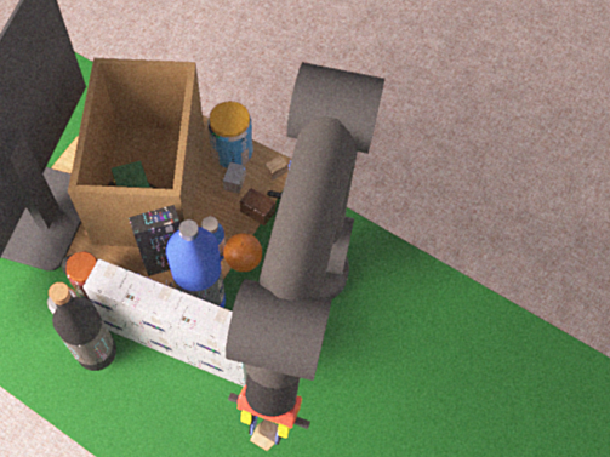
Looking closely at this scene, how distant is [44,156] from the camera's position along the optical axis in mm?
1503

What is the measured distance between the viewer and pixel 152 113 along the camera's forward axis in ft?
5.342

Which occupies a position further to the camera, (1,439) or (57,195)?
(1,439)

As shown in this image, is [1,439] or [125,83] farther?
[1,439]

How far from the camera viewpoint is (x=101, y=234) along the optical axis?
1.505 metres

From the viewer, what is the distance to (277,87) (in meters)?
2.909

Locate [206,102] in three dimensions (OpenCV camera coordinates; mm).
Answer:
(-366, -469, 2866)

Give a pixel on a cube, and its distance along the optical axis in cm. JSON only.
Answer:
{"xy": [264, 434], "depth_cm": 112.1}

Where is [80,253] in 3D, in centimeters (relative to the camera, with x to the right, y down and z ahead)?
(-41.0, 4.6, 139.2)

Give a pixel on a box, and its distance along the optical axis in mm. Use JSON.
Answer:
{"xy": [164, 319], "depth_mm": 1260}

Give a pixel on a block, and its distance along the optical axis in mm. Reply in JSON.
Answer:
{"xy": [257, 206], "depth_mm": 1553}

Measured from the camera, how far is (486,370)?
1470 mm

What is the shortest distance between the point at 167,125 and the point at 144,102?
0.294 ft

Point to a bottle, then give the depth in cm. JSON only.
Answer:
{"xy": [81, 329], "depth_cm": 126.0}

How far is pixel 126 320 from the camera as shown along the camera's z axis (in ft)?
4.453

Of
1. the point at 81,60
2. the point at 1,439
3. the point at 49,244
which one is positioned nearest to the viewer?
the point at 49,244

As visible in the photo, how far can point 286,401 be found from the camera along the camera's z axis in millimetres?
1032

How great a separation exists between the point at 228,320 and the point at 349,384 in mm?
310

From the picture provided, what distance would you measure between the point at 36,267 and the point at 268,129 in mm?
1438

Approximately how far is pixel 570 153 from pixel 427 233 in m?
0.630

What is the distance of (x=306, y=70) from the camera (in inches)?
40.25
